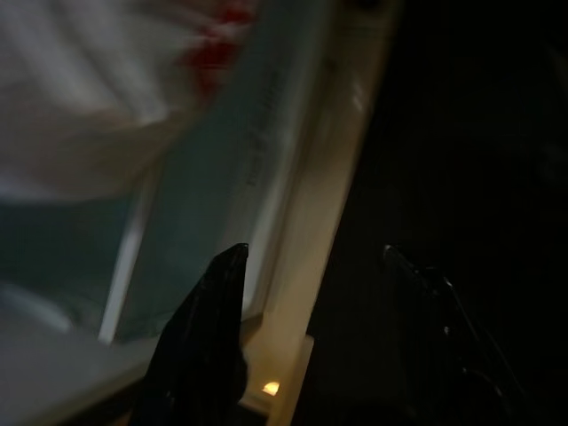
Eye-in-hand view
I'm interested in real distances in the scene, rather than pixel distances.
Determine the distance from the point at (10, 88) to the point at (14, 114). Reply in plain English.
Answer:
The point at (10, 88) and the point at (14, 114) are 0.9 centimetres apart.
Compare the depth of the point at (341, 382) and the point at (10, 88). Which is farther? Reply in plain English.
Answer:
Between the point at (10, 88) and the point at (341, 382), the one that lies farther from the camera is the point at (341, 382).
I need to know which of the point at (134, 110) and the point at (145, 272) is farther from the camera. Reply in plain English.
Answer:
Comparing how far the point at (134, 110) and the point at (145, 272) are from the camera, the farther is the point at (145, 272).
Depth-wise, which is further back, the point at (252, 335) or the point at (75, 51)? Reply in plain English.
Answer:
Of the point at (252, 335) and the point at (75, 51), the camera is farther from the point at (252, 335).
At what distance from the camera does the point at (14, 114) appear? Reply in plain English.
Answer:
The depth at the point at (14, 114) is 12.8 centimetres.
Estimate the true distance between the point at (75, 51) and the point at (134, 110). Reply in plain English.
Answer:
The vector from the point at (75, 51) to the point at (134, 110) has a length of 2.8 centimetres.
